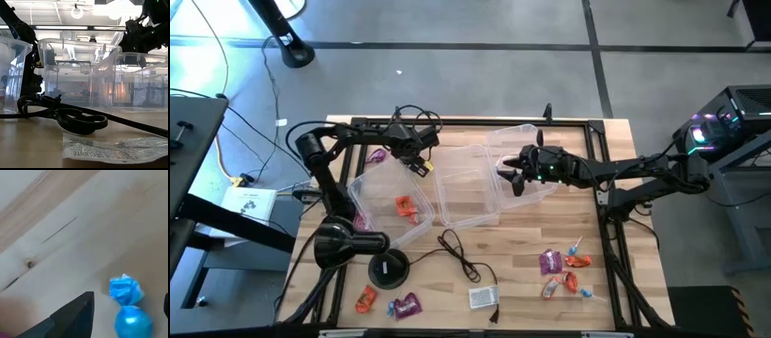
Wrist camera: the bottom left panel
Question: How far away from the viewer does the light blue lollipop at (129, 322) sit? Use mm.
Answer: It's about 99 millimeters away.

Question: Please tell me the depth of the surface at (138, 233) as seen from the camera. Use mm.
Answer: Depth: 101 millimeters.

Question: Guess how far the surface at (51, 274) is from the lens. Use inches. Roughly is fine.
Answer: It's roughly 5 inches from the lens.

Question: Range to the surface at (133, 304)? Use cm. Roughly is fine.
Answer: Approximately 11 centimeters.

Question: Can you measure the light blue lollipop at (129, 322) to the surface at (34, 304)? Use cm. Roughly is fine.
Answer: Somewhere around 7 centimeters.

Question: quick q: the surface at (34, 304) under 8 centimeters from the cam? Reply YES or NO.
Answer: NO

